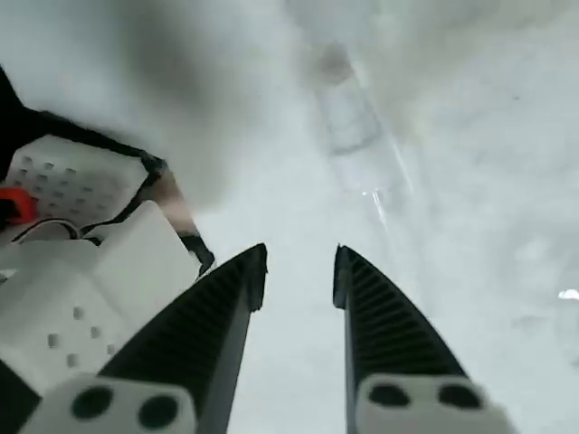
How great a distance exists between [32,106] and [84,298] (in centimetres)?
11.3

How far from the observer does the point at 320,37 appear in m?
0.151

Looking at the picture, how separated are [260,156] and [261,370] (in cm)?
14.1

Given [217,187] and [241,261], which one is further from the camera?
[217,187]

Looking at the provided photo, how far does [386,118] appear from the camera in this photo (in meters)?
0.159

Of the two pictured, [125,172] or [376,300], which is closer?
[376,300]

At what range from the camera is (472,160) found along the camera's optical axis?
0.159 metres

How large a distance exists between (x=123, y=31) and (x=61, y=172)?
0.065 metres

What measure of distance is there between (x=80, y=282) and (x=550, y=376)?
21.2 cm

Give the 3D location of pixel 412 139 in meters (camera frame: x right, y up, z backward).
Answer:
(0.046, 0.031, -0.161)

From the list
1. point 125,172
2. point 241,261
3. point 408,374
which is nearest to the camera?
point 408,374

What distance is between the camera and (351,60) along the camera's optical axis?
152 mm

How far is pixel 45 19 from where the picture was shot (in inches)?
6.85

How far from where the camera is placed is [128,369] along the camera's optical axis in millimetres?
84

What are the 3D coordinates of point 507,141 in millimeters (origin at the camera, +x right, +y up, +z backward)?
(78, 28, -152)

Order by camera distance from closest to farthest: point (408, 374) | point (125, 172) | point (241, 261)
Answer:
1. point (408, 374)
2. point (241, 261)
3. point (125, 172)

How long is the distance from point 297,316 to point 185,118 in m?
0.117

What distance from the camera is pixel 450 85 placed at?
5.83 inches

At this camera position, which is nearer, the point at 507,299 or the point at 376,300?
the point at 376,300

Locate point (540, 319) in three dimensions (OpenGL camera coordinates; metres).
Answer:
(0.110, -0.046, -0.184)

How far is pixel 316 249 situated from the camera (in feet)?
0.648

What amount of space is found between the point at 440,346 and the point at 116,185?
0.148 metres

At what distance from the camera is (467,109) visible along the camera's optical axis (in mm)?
151
